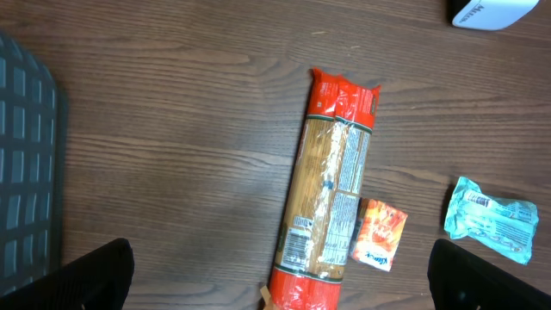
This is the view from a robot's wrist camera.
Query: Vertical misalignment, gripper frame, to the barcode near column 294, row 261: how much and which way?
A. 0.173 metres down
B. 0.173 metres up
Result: A.
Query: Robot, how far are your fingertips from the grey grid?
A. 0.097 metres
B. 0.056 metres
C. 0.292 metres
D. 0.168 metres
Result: C.
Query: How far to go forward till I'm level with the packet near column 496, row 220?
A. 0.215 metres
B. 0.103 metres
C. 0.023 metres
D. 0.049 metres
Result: A.
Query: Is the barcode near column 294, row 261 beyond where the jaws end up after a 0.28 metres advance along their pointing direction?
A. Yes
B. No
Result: B.
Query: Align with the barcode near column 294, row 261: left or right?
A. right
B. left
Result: A.
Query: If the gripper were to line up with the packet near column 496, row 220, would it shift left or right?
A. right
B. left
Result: A.
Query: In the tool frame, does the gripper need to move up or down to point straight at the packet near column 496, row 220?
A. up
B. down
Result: B.
